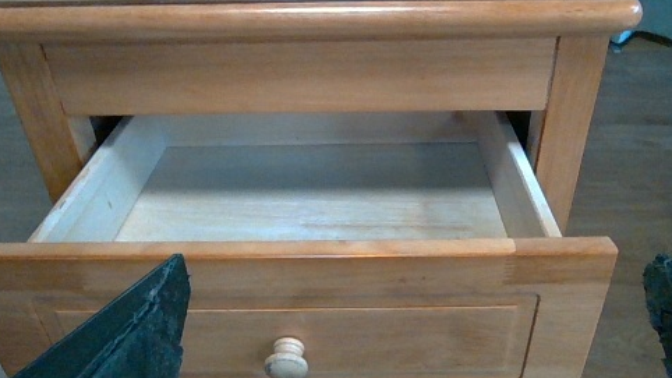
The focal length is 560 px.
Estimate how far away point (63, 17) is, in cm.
37.8
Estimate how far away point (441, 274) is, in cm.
30.5
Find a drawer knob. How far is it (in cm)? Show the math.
Position in the image: (285, 366)
Edges: (265, 360), (306, 360)
Size in the image = 306 - 265 = 41 px
Physical size ~ 2.3 cm
Distance = focal length * physical size / size in the image = 560 * 2.3 / 41 = 31.4 cm
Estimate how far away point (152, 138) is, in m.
0.55
